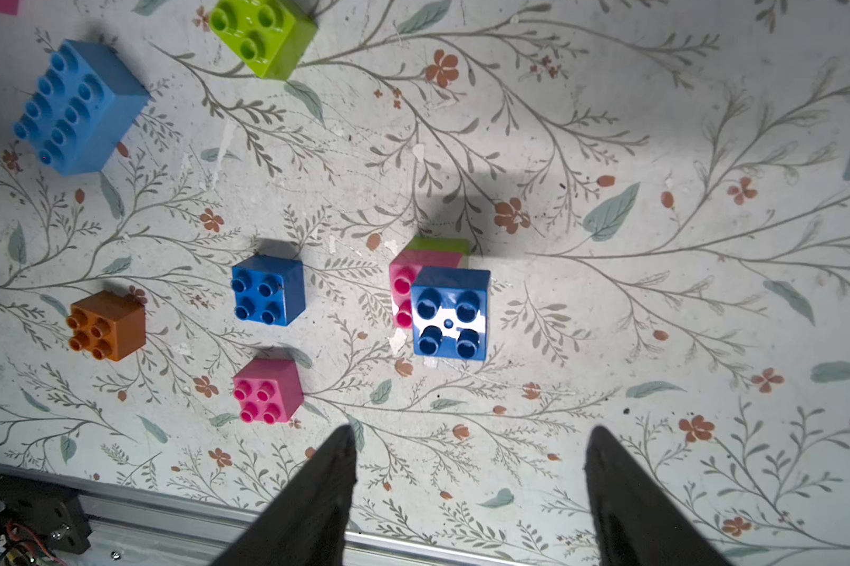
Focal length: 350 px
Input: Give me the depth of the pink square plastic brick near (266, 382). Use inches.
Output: 8.8 in
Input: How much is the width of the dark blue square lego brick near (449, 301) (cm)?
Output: 3.0 cm
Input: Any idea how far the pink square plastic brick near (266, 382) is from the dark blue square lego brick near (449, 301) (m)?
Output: 0.156 m
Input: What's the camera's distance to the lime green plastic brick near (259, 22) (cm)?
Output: 15.6 cm
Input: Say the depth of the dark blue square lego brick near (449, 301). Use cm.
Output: 14.3 cm
